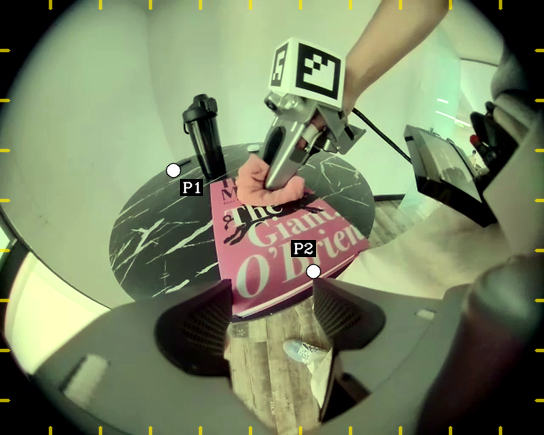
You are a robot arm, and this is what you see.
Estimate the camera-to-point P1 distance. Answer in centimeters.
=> I'd say 45.5 centimeters.
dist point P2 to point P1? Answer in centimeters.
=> It's about 62.4 centimeters.
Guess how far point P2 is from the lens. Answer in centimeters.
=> Roughly 11.0 centimeters from the viewpoint.
